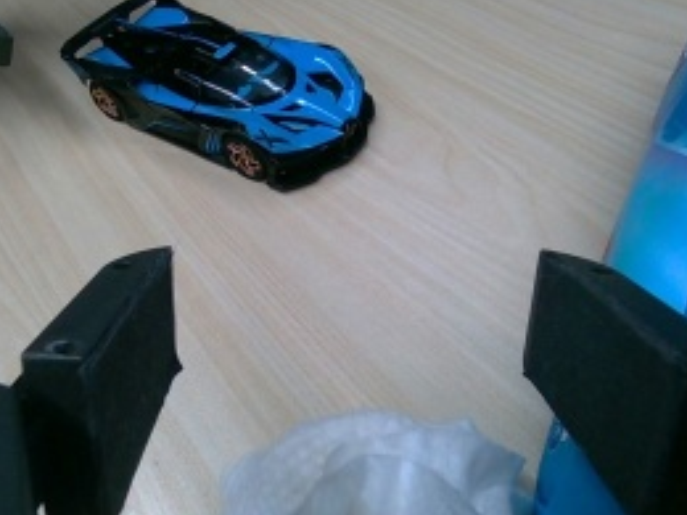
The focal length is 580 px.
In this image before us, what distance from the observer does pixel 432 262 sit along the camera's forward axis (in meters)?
0.202

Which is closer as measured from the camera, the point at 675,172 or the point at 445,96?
the point at 675,172

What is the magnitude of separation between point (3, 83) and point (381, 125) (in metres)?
0.220

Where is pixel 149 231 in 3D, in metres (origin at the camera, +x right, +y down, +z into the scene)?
(-0.077, -0.011, 0.223)

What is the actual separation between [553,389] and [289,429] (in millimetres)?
92

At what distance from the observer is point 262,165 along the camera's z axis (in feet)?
0.738

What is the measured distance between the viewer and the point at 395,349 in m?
0.181

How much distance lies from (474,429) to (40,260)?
0.173 metres

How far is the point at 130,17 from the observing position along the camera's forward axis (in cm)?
27.4

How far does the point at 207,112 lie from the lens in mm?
231

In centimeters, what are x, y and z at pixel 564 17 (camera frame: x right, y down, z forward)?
(10.9, -11.9, 29.0)

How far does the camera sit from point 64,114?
0.280 m

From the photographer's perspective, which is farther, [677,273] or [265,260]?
[265,260]

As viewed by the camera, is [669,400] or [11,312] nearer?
[669,400]

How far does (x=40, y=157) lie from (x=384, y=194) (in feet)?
0.540

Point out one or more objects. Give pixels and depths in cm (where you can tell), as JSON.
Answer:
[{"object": "car", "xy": [225, 77], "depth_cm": 24.0}, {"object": "crumpled white tissue", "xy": [358, 487]}]

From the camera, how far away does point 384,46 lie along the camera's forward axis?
0.951 ft

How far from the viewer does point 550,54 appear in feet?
0.894
